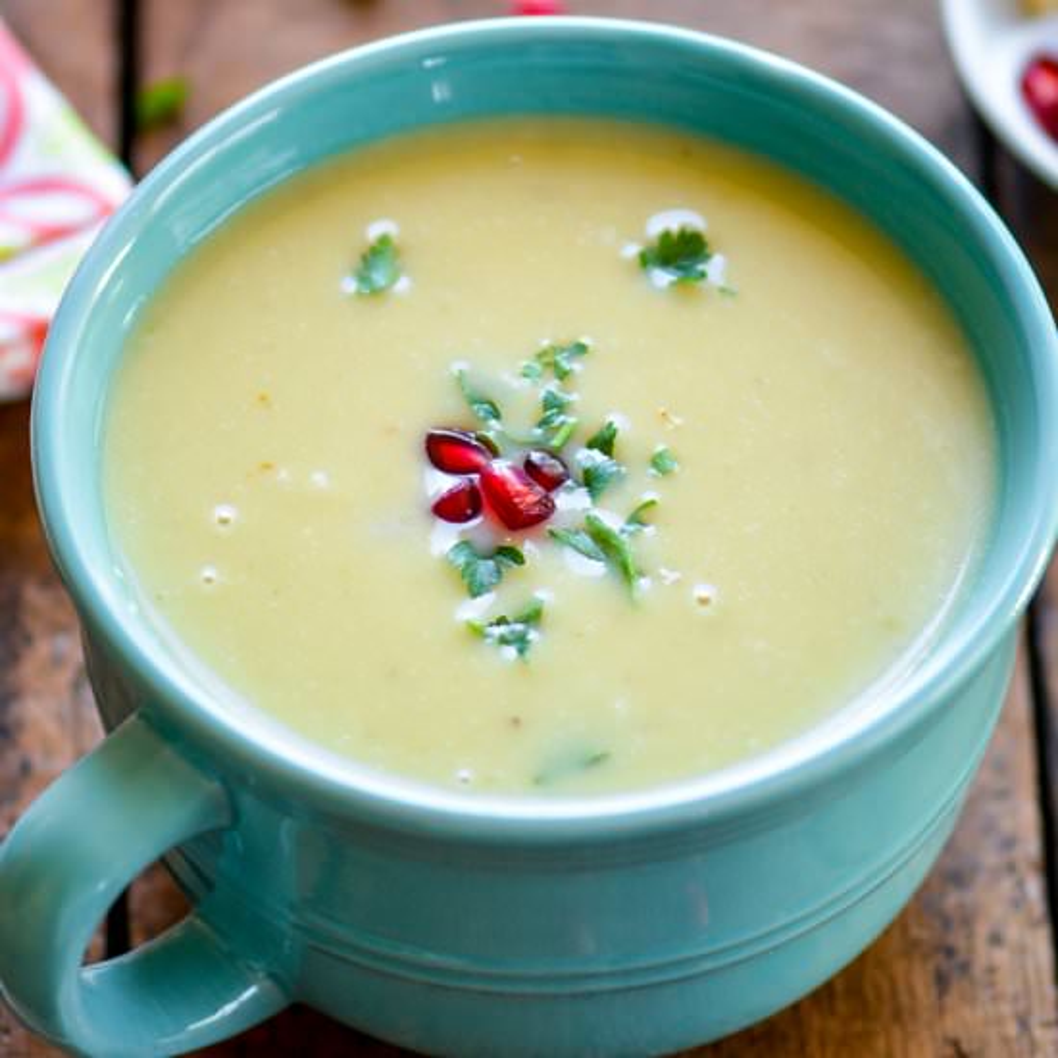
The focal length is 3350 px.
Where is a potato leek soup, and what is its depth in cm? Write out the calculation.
Location: (551, 458)
Opposite edges: (104, 451), (989, 466)
Size in pixels = √((989 - 104)² + (466 - 451)²) = 885 px
True size ≈ 10.6 cm
Distance from the camera = focal length × true size / size in pixels = 3350 × 10.6 / 885 = 40.1 cm
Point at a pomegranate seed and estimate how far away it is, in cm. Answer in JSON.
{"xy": [514, 497], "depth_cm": 39.3}
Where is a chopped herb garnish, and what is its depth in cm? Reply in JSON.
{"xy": [614, 549], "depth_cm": 38.9}
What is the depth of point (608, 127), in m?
0.442
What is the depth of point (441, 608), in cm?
38.5
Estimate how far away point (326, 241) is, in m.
0.429
